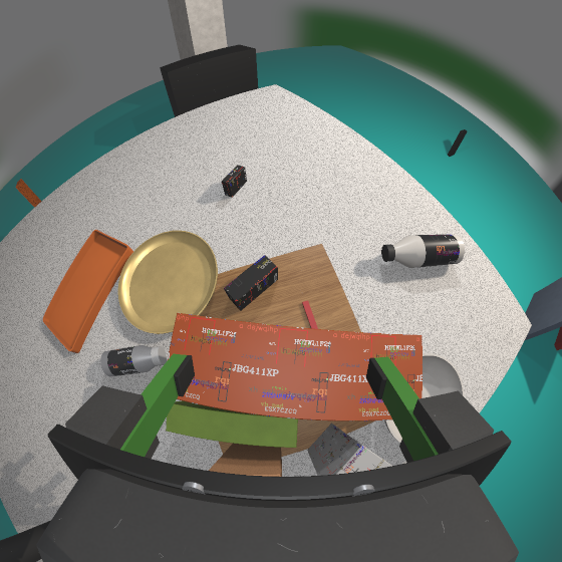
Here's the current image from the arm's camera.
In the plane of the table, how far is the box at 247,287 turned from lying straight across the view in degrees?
43
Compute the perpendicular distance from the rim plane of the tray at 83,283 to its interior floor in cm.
1.9
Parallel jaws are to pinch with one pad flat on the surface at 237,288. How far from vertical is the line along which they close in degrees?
0
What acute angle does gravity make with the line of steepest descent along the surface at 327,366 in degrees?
90
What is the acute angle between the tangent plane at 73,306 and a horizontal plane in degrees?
0
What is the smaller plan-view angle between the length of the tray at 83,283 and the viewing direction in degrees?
24
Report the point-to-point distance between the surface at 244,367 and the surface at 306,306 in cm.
19.6
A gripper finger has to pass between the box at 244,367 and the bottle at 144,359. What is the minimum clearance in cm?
7.0
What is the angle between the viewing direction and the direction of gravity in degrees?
24
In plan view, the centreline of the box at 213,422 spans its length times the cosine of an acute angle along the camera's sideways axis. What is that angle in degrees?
3
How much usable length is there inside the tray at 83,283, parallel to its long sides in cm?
23.7
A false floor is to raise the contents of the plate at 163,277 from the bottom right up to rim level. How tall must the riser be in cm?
1.6
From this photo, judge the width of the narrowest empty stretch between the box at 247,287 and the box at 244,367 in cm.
5.2
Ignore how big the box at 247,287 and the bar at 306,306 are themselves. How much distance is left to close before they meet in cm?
5.7
